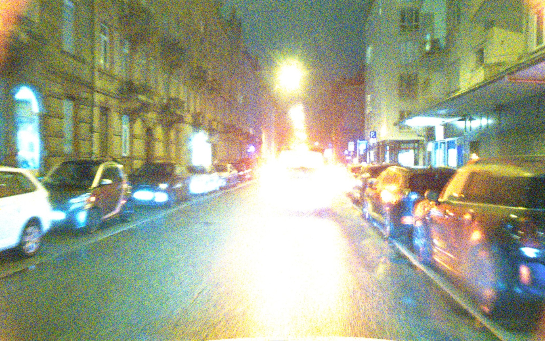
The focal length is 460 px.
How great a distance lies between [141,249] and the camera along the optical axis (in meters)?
8.06

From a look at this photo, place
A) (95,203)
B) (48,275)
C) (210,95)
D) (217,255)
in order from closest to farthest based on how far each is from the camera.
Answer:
(48,275) < (217,255) < (95,203) < (210,95)

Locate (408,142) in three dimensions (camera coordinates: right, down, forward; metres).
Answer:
(14.06, -2.54, 48.96)

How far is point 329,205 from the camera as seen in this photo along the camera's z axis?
44.1ft

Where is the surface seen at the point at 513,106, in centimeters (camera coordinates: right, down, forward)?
(838, -208, 1625)

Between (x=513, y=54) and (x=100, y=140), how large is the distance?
1703 centimetres

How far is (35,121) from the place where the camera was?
1568 centimetres

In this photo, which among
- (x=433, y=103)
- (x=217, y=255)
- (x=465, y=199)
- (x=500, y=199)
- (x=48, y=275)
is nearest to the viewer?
(x=500, y=199)

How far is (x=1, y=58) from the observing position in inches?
488

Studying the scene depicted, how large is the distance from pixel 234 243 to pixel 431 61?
63.7 ft

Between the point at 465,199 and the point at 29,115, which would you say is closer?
the point at 465,199

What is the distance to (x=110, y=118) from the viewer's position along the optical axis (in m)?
21.7

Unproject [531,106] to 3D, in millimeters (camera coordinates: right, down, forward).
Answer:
(8196, -1884, 14747)

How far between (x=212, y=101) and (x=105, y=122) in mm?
23440

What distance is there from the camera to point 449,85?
2186 cm

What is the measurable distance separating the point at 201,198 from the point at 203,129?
17189 mm

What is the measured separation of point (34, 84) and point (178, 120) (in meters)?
15.5

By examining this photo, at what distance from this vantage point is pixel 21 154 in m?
14.4

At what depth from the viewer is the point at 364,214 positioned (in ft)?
42.6

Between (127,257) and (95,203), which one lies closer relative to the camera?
(127,257)

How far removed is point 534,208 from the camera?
4.23 metres

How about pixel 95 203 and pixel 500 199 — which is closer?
pixel 500 199

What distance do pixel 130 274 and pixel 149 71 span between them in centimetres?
2209
